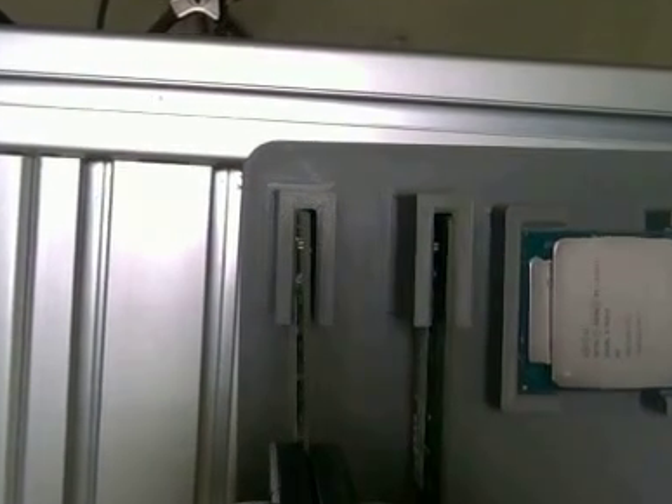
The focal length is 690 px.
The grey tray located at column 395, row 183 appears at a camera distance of 20.2 centimeters.
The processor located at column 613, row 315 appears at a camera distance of 20.2 centimeters.
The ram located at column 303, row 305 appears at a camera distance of 18.8 centimeters.
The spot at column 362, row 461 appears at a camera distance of 20.7 centimeters.
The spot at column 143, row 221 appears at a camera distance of 20.3 centimeters.
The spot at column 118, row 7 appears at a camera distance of 98.1 centimeters.
